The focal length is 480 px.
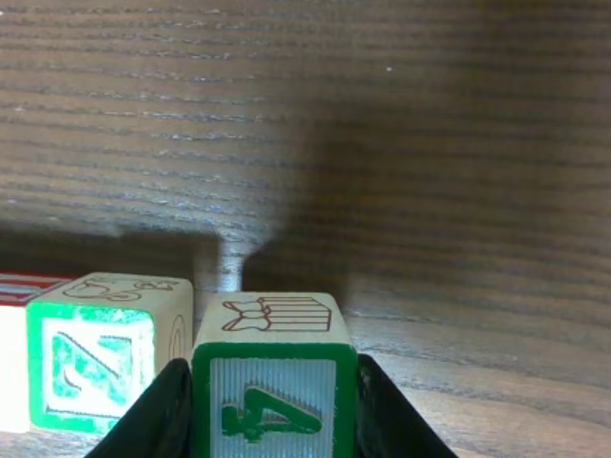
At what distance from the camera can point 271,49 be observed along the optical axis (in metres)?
0.121

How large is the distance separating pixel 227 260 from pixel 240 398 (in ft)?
0.167

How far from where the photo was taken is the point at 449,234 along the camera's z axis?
0.125m

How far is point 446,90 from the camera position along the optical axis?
0.396 feet

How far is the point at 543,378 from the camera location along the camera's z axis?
0.420 feet

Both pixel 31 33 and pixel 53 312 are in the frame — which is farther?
pixel 31 33

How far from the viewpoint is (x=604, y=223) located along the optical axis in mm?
123

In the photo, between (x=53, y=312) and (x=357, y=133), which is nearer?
(x=53, y=312)

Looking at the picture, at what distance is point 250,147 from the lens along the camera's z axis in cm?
12.4

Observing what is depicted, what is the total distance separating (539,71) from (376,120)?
1.56 inches

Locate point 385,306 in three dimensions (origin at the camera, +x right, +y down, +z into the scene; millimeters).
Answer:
(20, 20, 128)

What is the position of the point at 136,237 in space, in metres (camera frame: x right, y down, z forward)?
(-0.046, 0.002, 0.129)

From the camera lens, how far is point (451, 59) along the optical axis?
0.392 feet

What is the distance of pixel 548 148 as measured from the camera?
0.121 m

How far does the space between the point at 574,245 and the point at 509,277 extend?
1.7cm

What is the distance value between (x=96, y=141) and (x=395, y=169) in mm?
80

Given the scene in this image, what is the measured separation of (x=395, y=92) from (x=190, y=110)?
0.053 m

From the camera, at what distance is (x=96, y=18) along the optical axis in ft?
0.400

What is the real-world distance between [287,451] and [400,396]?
2.3 centimetres

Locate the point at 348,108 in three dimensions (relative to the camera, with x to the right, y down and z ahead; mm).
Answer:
(11, -30, 122)
